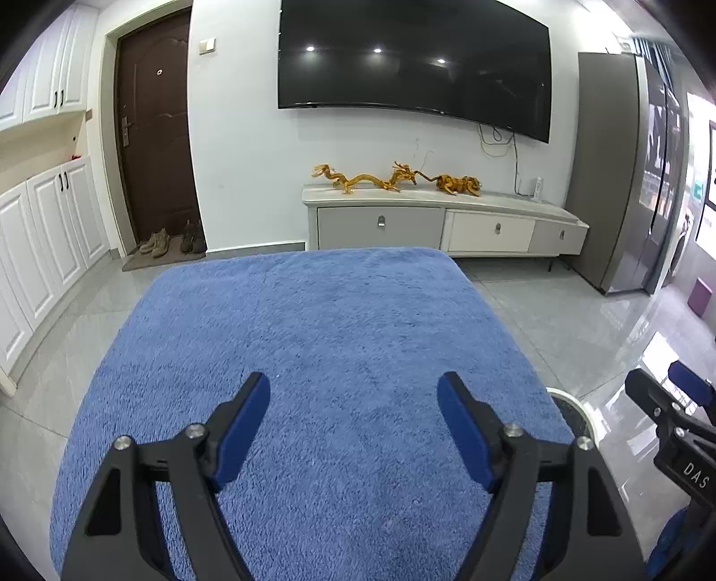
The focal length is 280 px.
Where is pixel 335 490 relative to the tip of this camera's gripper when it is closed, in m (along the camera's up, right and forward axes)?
(-0.118, -0.014, 0.052)

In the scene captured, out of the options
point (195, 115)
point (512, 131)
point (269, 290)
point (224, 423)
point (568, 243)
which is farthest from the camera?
point (568, 243)

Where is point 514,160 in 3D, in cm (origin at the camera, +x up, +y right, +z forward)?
(86.7, 99.1, 131.8)

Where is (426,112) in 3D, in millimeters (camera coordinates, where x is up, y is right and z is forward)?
(930, 359, 1089)

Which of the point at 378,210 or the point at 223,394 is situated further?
the point at 378,210

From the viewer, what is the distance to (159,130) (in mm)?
1344

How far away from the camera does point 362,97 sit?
3.299 ft

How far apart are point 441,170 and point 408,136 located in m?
0.263

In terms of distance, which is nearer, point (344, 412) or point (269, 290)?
point (344, 412)

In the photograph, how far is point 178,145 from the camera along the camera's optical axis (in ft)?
4.766

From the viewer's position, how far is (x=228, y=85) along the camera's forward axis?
907 mm

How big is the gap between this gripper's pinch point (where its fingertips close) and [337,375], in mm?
161

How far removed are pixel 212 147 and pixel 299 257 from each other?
1.098 metres

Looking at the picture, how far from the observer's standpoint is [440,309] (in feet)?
1.232

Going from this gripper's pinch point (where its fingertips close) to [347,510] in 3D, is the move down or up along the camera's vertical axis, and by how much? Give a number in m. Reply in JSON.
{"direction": "down", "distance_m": 0.129}

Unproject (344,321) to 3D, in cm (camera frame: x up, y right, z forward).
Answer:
(-2.6, -1.2, 35.4)

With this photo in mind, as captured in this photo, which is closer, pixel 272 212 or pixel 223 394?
pixel 223 394

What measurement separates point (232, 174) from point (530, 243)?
1.673m

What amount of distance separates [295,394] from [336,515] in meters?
0.130

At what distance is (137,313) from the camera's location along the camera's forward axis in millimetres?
360

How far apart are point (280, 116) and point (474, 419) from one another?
4.609ft

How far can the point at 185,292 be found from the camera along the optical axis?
41.0 centimetres

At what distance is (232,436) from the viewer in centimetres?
7.1

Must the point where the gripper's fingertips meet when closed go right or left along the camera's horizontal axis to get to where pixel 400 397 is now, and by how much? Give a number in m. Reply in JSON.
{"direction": "right", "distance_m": 0.047}

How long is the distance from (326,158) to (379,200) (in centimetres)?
39.7

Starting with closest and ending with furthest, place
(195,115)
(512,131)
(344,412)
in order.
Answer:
(344,412)
(195,115)
(512,131)

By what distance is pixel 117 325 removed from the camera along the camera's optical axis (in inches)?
40.86
